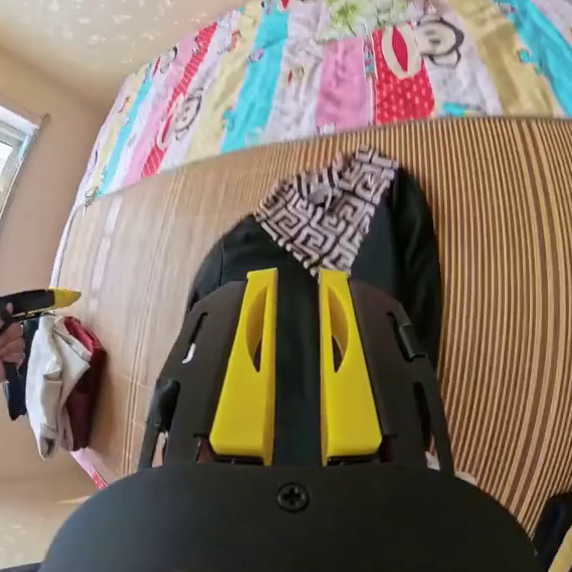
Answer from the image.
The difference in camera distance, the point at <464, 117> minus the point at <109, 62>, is -0.716 meters.
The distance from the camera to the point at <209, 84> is 0.704 meters.
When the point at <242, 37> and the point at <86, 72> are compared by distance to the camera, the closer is the point at <242, 37>.
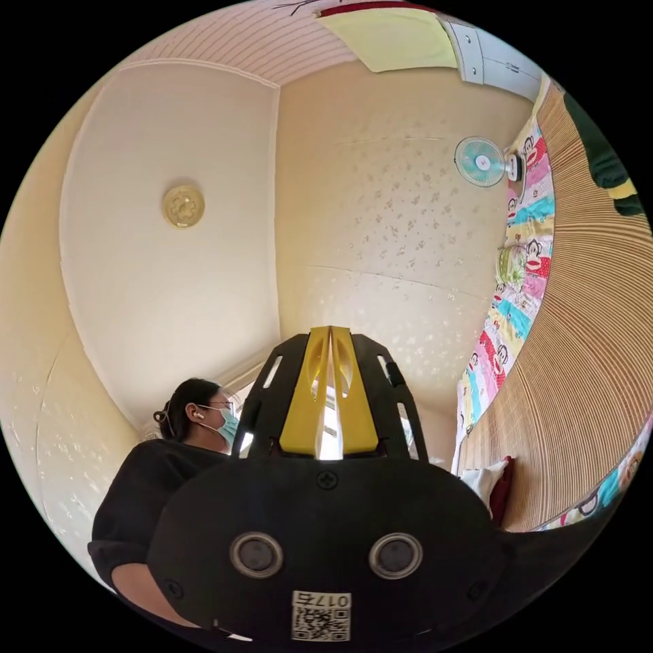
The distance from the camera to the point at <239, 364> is 2.542 meters.
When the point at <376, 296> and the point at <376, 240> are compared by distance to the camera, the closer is the point at <376, 240>.
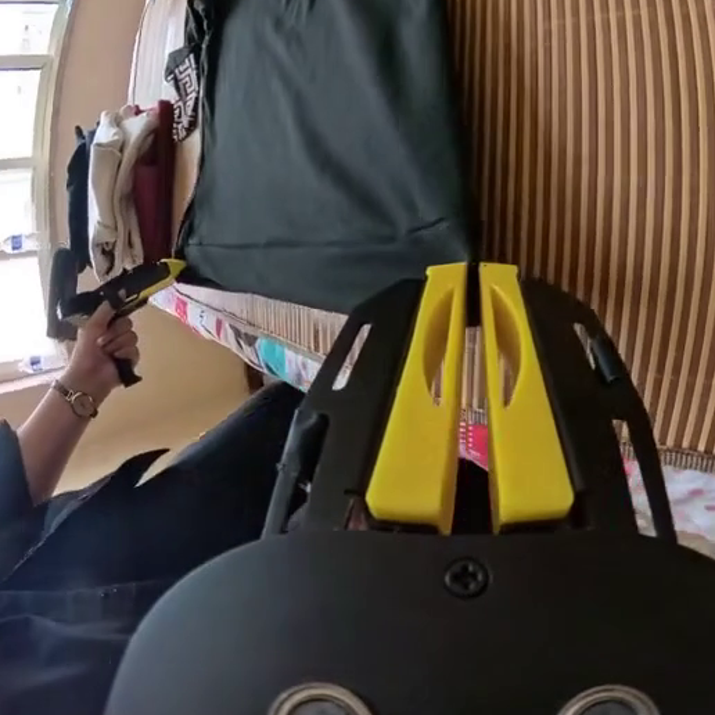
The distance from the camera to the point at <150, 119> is 0.520 meters.
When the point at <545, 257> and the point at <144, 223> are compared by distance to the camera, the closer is the point at <545, 257>.
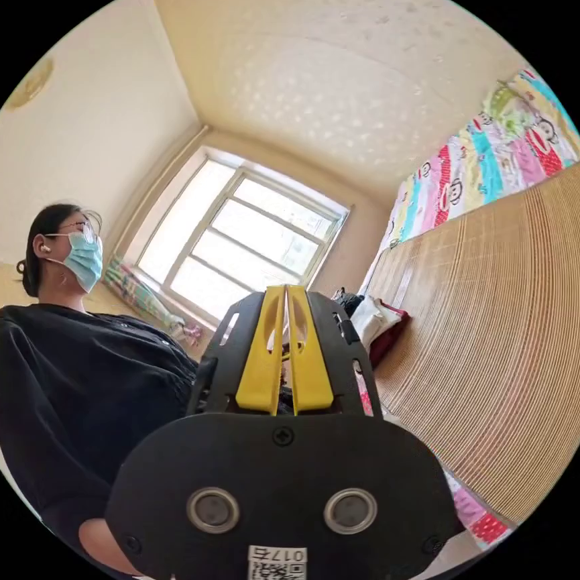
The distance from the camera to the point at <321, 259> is 2.026 meters.
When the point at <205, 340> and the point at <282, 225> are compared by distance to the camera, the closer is the point at <205, 340>.
